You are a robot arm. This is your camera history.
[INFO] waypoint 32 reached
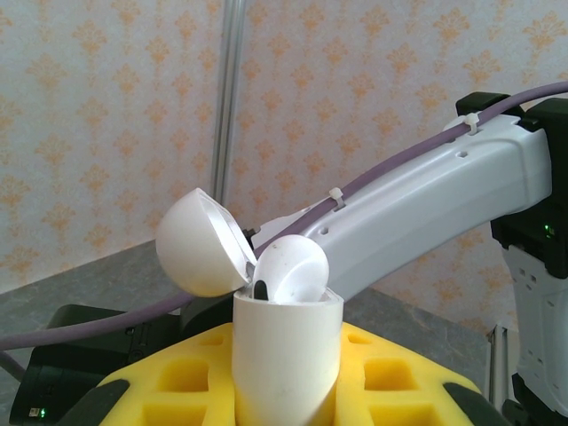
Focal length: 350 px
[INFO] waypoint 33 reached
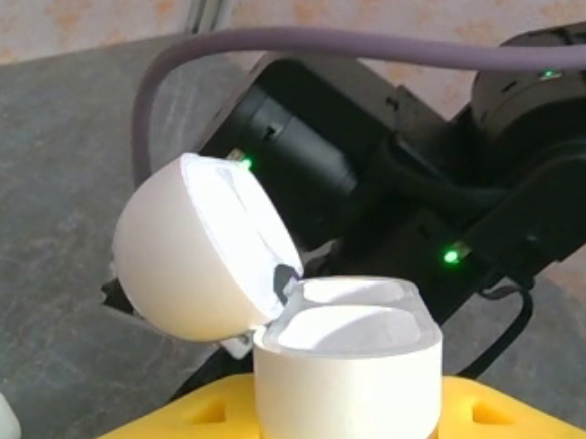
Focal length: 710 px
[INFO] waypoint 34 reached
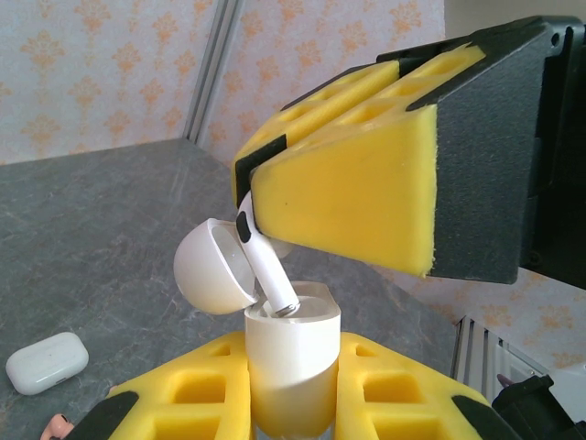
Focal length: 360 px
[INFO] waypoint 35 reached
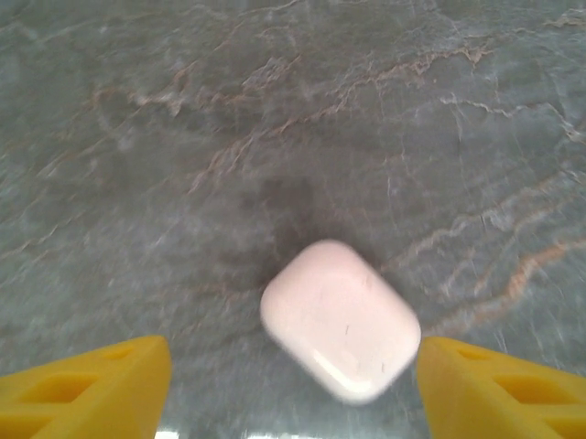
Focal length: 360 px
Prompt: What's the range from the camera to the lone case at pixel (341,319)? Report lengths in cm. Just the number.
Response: 12.9

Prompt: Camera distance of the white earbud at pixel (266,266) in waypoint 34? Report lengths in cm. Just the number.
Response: 7.9

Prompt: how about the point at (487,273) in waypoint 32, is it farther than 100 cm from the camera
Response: no

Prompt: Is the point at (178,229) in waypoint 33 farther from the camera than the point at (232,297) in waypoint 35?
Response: no

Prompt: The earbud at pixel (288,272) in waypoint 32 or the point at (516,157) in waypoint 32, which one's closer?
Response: earbud at pixel (288,272) in waypoint 32

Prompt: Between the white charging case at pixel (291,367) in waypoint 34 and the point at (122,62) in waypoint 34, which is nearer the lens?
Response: white charging case at pixel (291,367) in waypoint 34

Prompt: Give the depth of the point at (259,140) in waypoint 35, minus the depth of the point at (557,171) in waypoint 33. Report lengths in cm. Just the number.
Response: -6.7

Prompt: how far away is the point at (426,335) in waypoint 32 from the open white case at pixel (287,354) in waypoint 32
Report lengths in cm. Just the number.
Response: 66.1

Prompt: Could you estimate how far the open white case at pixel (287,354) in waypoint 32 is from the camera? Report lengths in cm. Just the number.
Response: 5.7

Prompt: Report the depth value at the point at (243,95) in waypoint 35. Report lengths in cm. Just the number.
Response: 14.6

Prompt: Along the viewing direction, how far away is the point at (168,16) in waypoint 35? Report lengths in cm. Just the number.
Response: 14.4

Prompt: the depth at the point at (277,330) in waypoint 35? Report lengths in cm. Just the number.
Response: 13.3

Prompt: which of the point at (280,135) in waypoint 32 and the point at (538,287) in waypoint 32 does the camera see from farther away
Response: point at (280,135) in waypoint 32

